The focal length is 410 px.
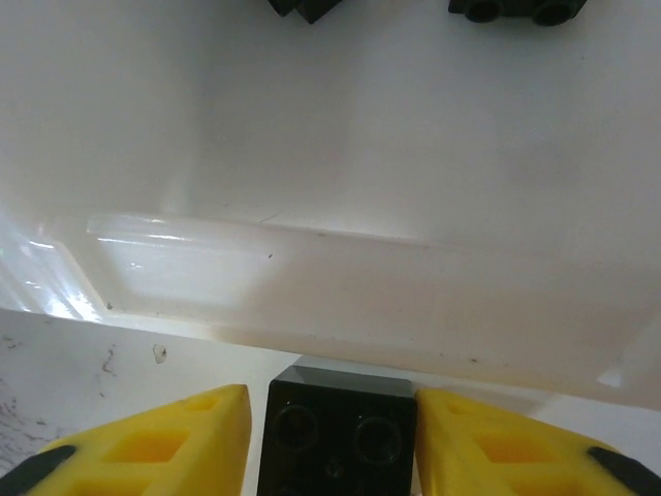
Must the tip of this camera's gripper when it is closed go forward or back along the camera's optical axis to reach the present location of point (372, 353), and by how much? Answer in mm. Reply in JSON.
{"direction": "back", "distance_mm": 22}

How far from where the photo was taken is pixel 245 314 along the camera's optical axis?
7.1 centimetres

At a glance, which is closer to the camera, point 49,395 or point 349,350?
point 349,350

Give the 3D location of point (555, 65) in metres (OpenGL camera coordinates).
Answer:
(0.058, 0.048, -0.103)

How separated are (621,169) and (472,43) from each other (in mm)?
49

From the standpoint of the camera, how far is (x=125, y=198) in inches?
4.44

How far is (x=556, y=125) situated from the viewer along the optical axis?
10.2 cm

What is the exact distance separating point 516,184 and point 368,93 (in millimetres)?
45

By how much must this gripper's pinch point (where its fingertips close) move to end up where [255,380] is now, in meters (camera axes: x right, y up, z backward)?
(-0.020, 0.002, -0.013)

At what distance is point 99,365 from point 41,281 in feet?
0.158

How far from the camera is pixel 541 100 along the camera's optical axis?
0.103 m

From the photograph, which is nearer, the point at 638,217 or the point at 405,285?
the point at 405,285

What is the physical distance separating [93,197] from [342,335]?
3.46 inches

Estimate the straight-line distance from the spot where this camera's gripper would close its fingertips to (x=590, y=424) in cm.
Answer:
6.1

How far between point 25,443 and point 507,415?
0.126 m

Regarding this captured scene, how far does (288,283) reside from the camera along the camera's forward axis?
6.5 centimetres

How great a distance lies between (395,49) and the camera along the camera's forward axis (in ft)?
0.357

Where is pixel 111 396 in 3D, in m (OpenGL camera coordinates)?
(-0.060, -0.040, -0.111)

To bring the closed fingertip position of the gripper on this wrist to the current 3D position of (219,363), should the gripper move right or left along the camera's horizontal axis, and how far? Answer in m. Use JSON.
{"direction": "left", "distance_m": 0.030}

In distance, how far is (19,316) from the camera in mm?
117

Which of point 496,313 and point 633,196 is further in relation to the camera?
point 633,196

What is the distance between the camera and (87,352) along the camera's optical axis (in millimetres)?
113

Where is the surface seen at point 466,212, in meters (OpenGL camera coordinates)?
(0.034, 0.010, -0.103)

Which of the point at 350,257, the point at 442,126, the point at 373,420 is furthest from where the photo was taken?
the point at 442,126

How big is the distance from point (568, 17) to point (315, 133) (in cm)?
6.6

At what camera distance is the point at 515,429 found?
0.070m

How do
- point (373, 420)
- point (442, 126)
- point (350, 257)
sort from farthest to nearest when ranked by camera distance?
point (442, 126)
point (373, 420)
point (350, 257)
